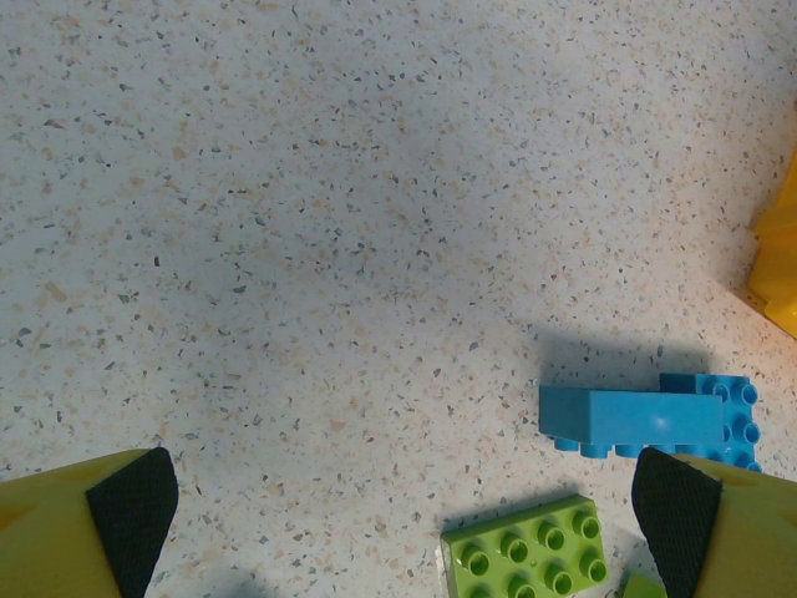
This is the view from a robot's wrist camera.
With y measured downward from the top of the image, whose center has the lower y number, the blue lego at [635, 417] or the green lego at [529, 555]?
the blue lego
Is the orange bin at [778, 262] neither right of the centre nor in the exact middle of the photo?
no
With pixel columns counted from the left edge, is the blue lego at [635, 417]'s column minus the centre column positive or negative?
positive
